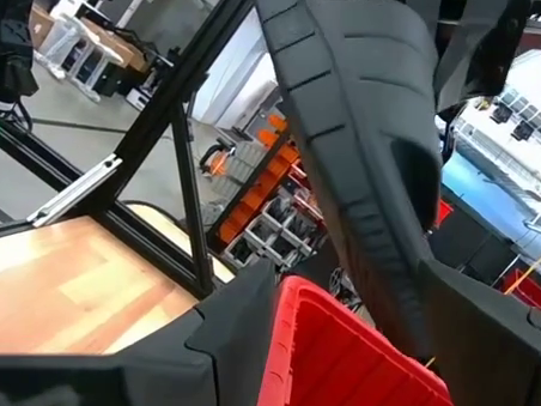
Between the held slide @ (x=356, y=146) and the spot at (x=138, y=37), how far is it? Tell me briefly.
About 594.7 centimetres apart.
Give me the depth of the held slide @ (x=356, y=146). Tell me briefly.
11.6 centimetres.
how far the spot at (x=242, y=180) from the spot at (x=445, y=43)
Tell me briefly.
Best guess: 271.9 centimetres.
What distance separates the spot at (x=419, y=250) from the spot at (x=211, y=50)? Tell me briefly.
About 57.9 centimetres.
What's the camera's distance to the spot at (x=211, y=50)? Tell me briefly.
Roughly 61.4 centimetres.
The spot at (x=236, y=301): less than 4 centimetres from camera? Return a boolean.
False
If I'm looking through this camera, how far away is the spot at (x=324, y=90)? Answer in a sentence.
I'd estimate 12.5 centimetres.
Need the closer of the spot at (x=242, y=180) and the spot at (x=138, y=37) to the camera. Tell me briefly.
Looks like the spot at (x=242, y=180).
